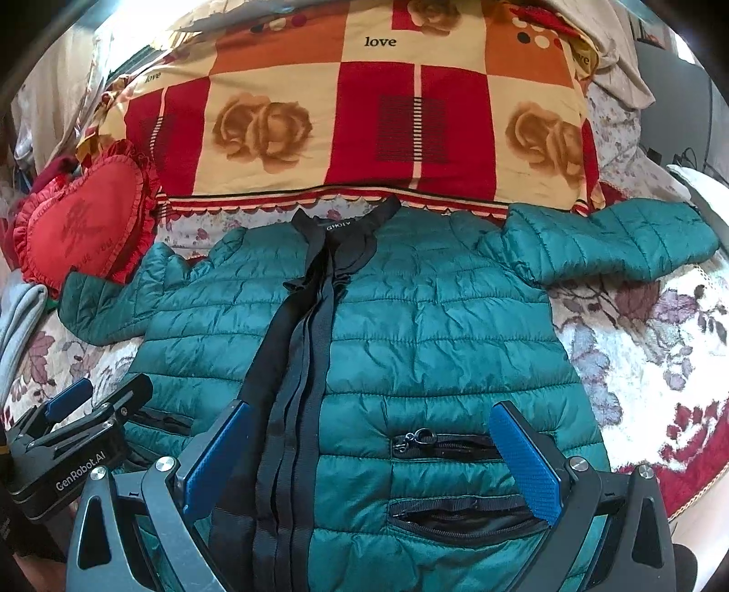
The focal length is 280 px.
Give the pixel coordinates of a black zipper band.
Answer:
(296, 355)

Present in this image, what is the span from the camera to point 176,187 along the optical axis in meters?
0.422

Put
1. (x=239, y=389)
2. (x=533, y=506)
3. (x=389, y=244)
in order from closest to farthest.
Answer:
(x=533, y=506)
(x=239, y=389)
(x=389, y=244)

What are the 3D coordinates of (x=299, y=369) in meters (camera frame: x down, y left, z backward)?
(0.036, 0.052, -0.211)

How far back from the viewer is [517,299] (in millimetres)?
239

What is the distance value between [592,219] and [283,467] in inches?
19.42

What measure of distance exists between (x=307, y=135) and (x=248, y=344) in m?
0.381

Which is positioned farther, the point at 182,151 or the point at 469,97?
the point at 182,151

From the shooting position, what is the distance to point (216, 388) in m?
0.204

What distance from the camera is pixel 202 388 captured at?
0.204m

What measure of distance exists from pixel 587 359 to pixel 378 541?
0.242 m

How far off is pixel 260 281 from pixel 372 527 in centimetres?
27.9

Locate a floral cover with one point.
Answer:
(646,364)

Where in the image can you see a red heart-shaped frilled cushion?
(86, 223)

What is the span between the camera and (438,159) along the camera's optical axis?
39.8 centimetres

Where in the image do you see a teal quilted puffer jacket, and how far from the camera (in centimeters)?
[433, 310], 24.1 centimeters

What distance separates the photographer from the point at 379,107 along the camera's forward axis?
379mm

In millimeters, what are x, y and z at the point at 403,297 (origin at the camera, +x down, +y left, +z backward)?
(-23, -34, -259)

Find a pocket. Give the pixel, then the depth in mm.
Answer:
(447, 444), 157 mm

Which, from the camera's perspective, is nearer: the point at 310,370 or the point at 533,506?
the point at 533,506

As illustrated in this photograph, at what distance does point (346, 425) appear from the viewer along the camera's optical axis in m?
0.172

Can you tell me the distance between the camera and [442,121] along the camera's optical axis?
381mm
